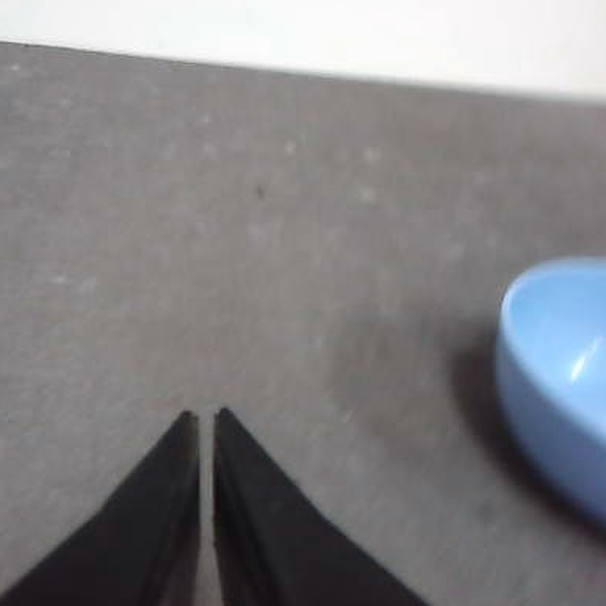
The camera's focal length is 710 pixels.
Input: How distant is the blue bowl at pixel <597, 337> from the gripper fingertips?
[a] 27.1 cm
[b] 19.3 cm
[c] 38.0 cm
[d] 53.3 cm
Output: a
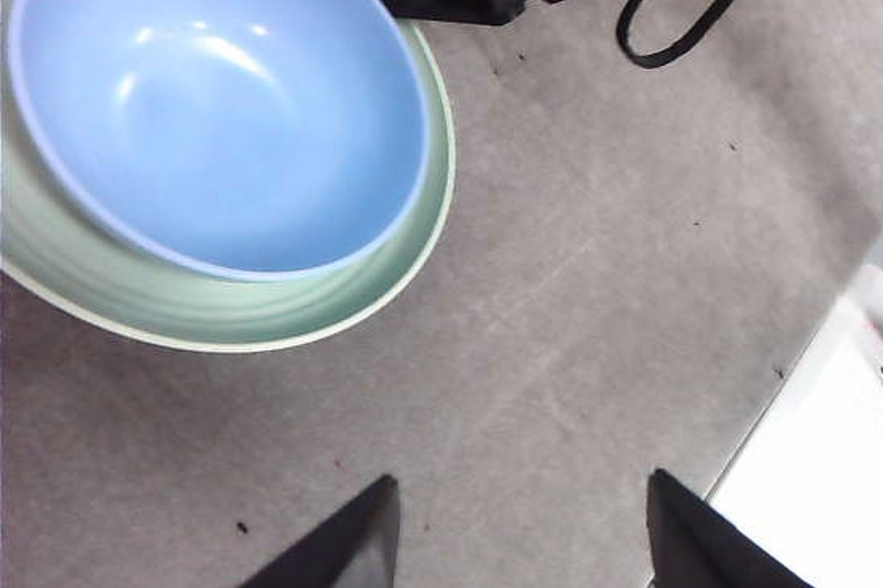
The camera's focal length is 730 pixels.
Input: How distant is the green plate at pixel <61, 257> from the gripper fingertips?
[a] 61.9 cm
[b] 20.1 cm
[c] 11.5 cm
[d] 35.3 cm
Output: b
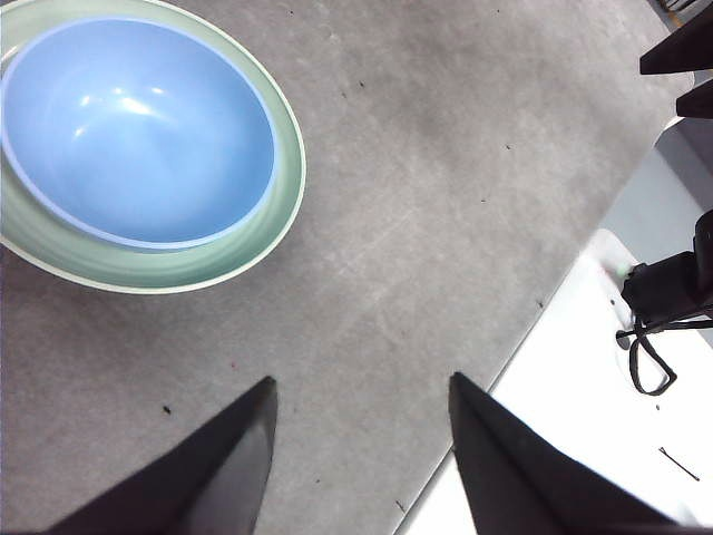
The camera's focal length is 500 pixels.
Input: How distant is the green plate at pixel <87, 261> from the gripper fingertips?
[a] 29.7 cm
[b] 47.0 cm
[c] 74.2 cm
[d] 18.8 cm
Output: d
